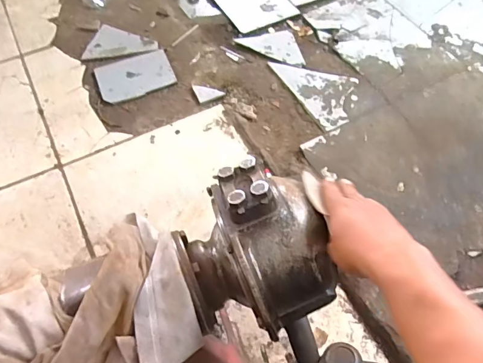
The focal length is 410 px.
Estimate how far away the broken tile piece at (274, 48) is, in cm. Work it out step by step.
Opposite edges: (234, 38), (305, 65)
True span ≈ 20.4 cm
Span in pixels = √((305 - 234)² + (65 - 38)²) = 76 px
Depth = focal length · true span / span in pixels = 410 · 20.4 / 76 = 110.1 cm
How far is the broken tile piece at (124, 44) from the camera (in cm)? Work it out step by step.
Opposite edges: (82, 54), (158, 46)
True span ≈ 21.1 cm
Span in pixels = √((158 - 82)² + (54 - 46)²) = 76 px
Depth = focal length · true span / span in pixels = 410 · 21.1 / 76 = 113.8 cm
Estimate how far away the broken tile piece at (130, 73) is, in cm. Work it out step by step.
Opposite edges: (98, 87), (171, 65)
True span ≈ 19.8 cm
Span in pixels = √((171 - 98)² + (87 - 65)²) = 76 px
Depth = focal length · true span / span in pixels = 410 · 19.8 / 76 = 106.8 cm
